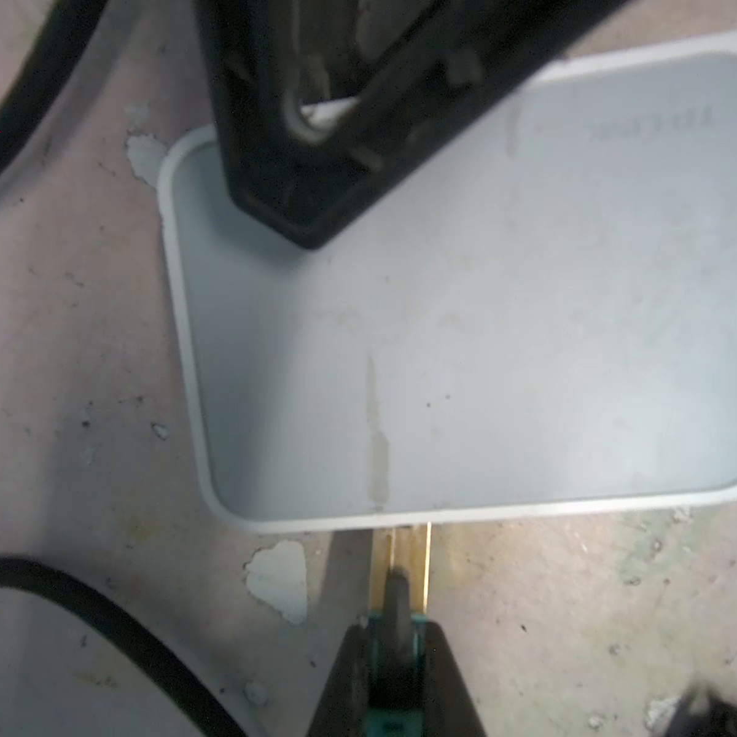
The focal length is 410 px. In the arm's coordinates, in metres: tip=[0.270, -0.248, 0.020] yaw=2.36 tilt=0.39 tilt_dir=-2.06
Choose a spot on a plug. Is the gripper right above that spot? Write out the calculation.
Plug: pixel (399, 553)
Where the gripper would land: (387, 640)
Offset right in the image ≈ 0.004 m
Offset up in the image ≈ 0.020 m
Image right, in the arm's axes = (cos(yaw), sin(yaw)) = (cos(2.36), sin(2.36)) = (-0.710, 0.704)
Image up, in the arm's axes = (-sin(yaw), cos(yaw)) = (-0.704, -0.710)
Move = offset right × image right + offset up × image up = 0.004 × (-0.710, 0.704) + 0.020 × (-0.704, -0.710) = (-0.017, -0.011) m
Target = tip + move = (0.270, -0.248) + (-0.017, -0.011) = (0.253, -0.259) m
Length of the move = √((-0.017)² + (-0.011)²) = 0.02025 m
Lined up (within 0.02 m)? 0.02025 ≥ 0.02, so no
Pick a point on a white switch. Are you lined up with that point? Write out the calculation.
White switch: pixel (486, 286)
Where the gripper would land: (387, 640)
Offset right in the image ≈ 0.021 m
Offset up in the image ≈ 0.073 m
Image right, in the arm's axes = (cos(yaw), sin(yaw)) = (cos(2.36), sin(2.36)) = (-0.710, 0.704)
Image up, in the arm's axes = (-sin(yaw), cos(yaw)) = (-0.704, -0.710)
Move = offset right × image right + offset up × image up = 0.021 × (-0.710, 0.704) + 0.073 × (-0.704, -0.710) = (-0.066, -0.037) m
Target = tip + move = (0.270, -0.248) + (-0.066, -0.037) = (0.204, -0.285) m
Length of the move = √((-0.066)² + (-0.037)²) = 0.076 m
Lined up (within 0.02 m)? 0.076 ≥ 0.02, so no
